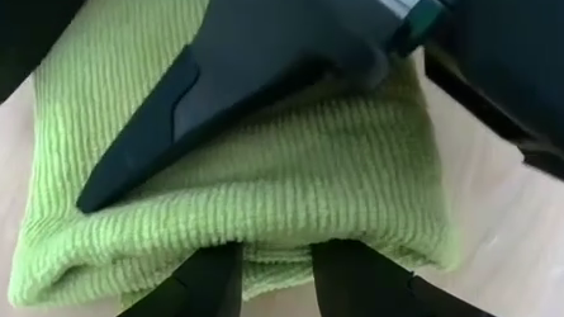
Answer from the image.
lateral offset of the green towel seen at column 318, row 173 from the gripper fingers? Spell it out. right one centimetre
